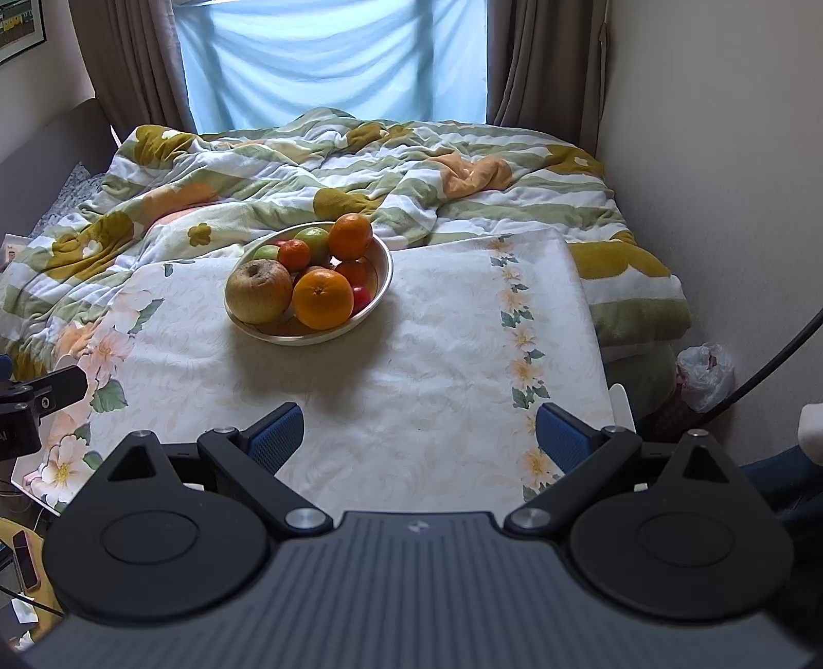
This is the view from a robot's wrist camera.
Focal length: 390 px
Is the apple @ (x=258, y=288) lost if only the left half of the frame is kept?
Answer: no
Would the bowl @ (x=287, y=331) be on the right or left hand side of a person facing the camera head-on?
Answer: right
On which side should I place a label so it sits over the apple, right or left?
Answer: left
